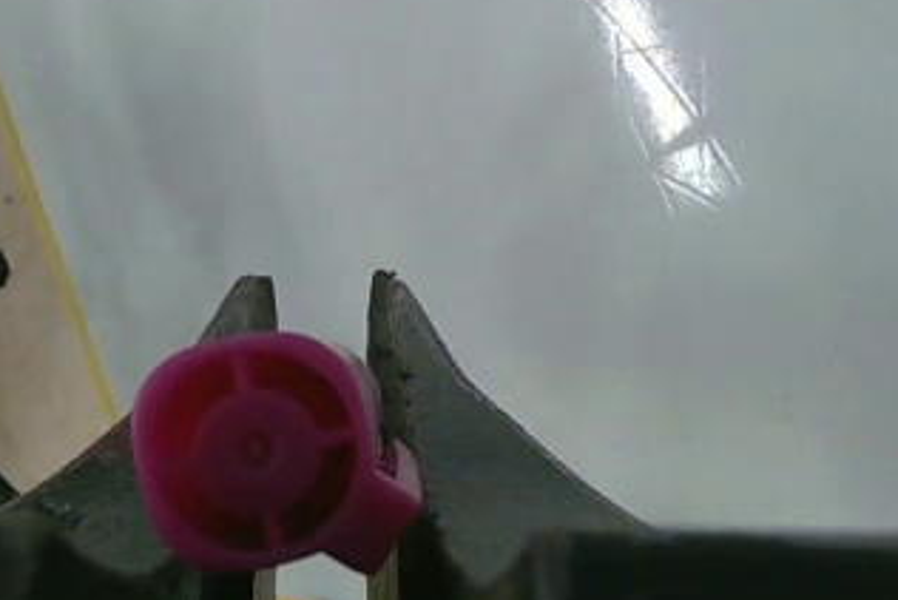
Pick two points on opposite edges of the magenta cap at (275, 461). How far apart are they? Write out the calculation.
Real size ≈ 1.4 cm
Edges: (275, 334), (275, 564)
Size in the image = 564 − 334 = 230 px
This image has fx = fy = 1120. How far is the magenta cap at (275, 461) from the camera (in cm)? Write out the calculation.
Depth = focal length × real size ÷ size in the image = 1120 × 1.4 ÷ 230 = 6.8 cm
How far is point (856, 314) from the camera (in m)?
0.212
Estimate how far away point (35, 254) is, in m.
0.652
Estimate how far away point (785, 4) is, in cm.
20.3
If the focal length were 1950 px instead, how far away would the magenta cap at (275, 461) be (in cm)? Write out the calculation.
Depth = focal length × real size ÷ size in the image = 1950 × 1.4 ÷ 230 = 11.9 cm
